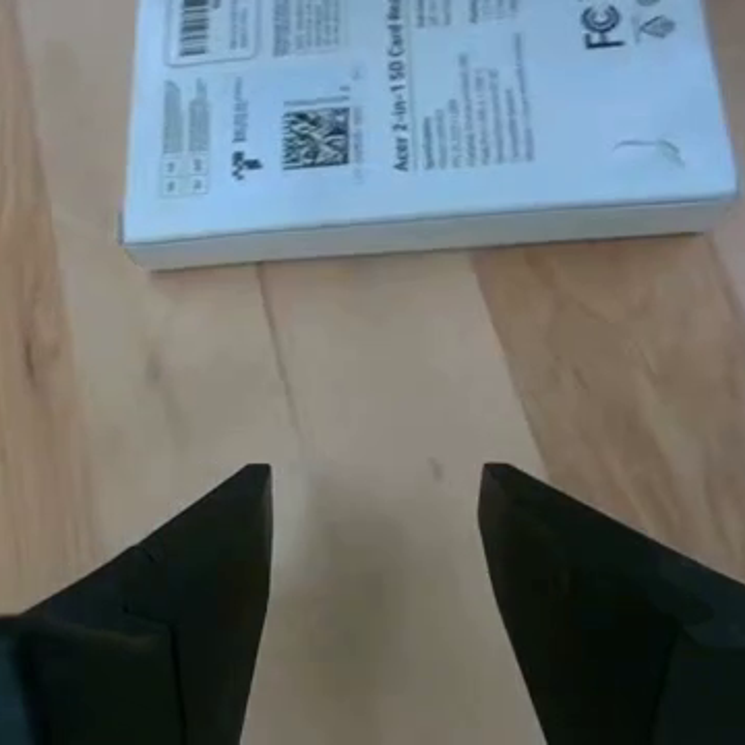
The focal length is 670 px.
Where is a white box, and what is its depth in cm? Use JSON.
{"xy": [361, 125], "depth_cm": 13.3}
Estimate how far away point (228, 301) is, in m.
0.146
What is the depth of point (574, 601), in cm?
7.5
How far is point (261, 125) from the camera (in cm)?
13.6
